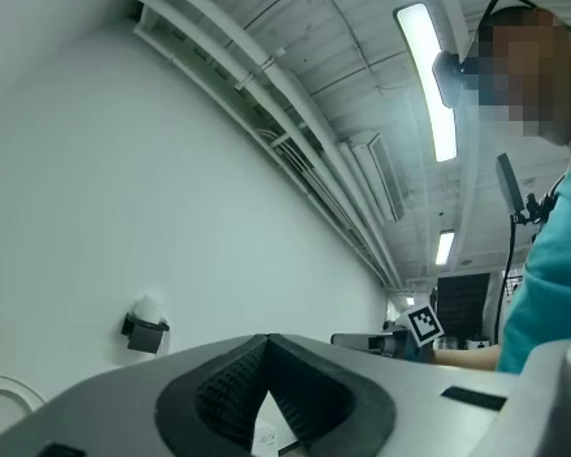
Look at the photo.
Q: what is distance of the point at [275, 126] to the camera
In m, please. Leave out the unit.
A: 1.56
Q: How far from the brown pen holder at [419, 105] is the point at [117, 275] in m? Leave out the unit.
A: Brown pen holder not found.
Q: Is the point at [301, 328] further back in the scene than the point at [223, 90]?
A: Yes.
Q: Between the holder at [145, 331] and the point at [354, 155], which is at greater depth?
A: point at [354, 155]
